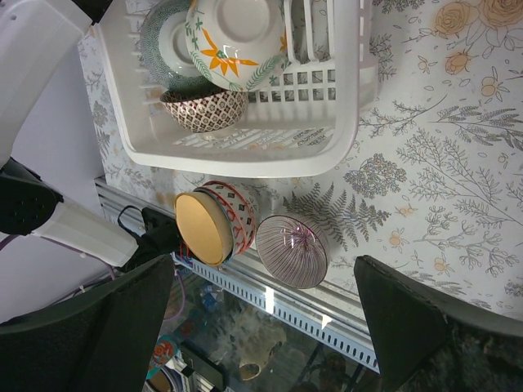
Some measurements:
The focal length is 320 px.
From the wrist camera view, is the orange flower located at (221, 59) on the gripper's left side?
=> Yes.
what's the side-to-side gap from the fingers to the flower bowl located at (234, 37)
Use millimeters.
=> 29 millimeters left.
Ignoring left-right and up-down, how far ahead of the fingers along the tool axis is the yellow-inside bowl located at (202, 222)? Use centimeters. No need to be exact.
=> About 18 centimeters.
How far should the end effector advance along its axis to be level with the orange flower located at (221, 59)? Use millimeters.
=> About 236 millimeters.
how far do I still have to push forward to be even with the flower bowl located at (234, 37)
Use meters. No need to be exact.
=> About 0.24 meters.
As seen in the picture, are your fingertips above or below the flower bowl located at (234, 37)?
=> Below.
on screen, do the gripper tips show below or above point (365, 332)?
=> Above.
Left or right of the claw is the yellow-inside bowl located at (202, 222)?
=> Left.
